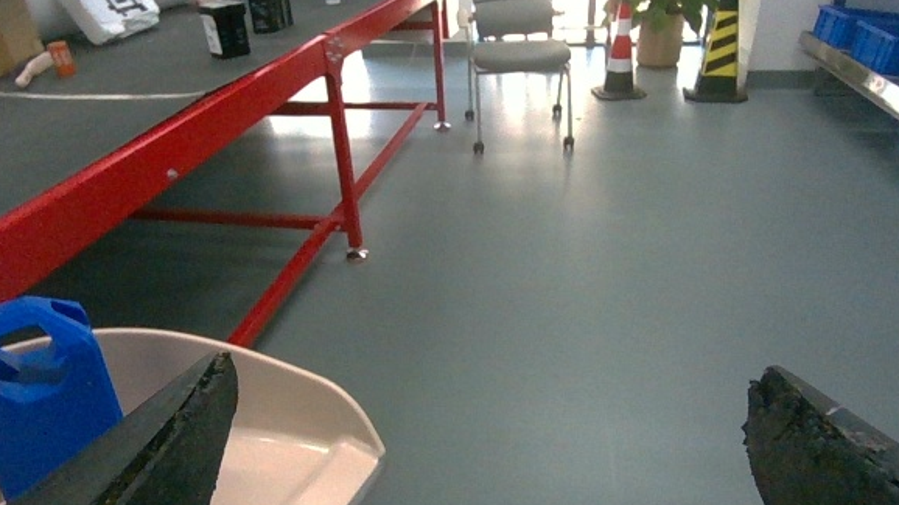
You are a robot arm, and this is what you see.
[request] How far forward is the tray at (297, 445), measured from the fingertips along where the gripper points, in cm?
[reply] 11.9 centimeters
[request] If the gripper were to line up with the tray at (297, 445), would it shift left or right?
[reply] Left
